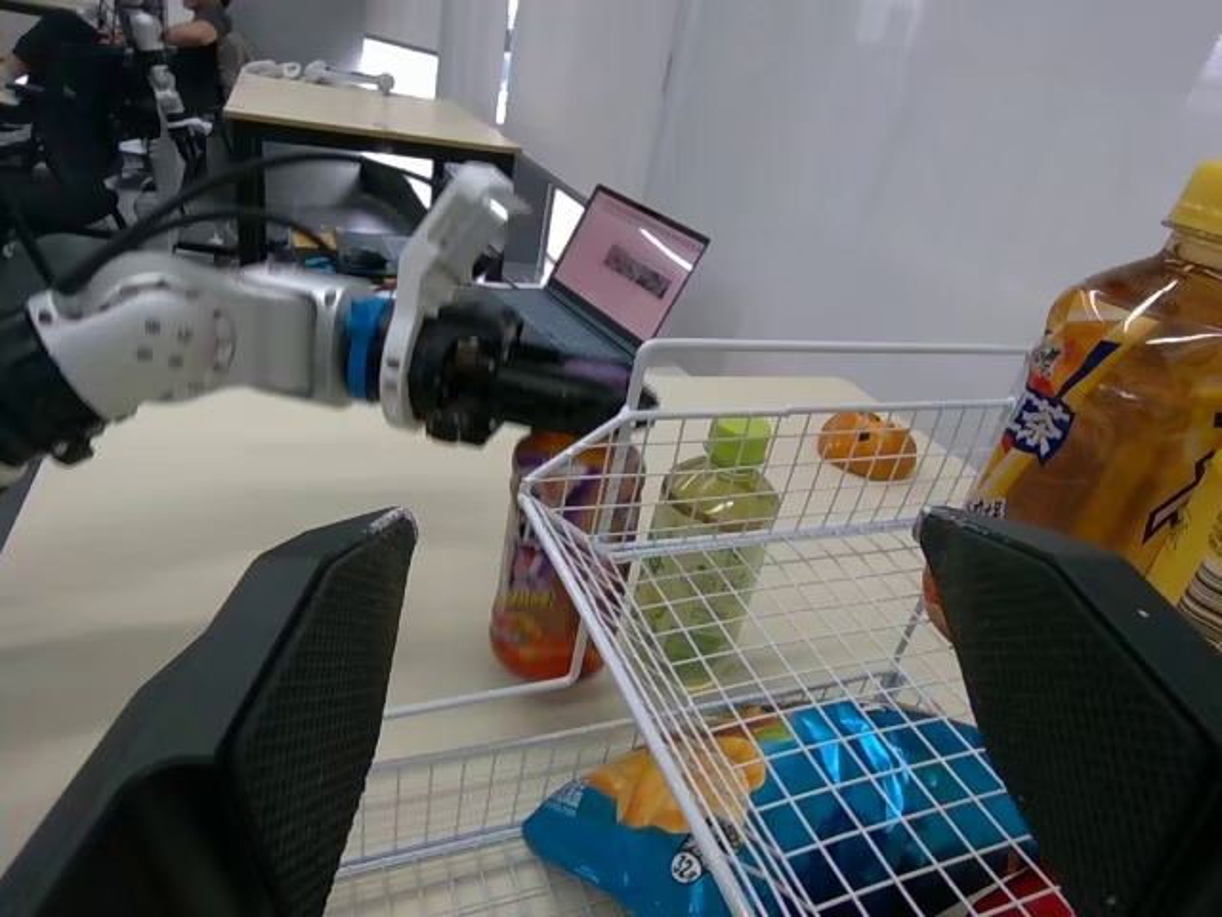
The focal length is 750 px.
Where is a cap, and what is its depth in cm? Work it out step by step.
Pixel: (739, 440)
Edge pixels: (707, 442), (770, 442)
Apparent span = 770 - 707 = 63 px
True span: about 2.8 cm
Depth = focal length * true span / apparent span = 750 * 2.8 / 63 = 33.3 cm
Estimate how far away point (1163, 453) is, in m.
0.191
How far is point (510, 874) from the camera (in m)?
0.312
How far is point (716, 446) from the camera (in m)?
0.340
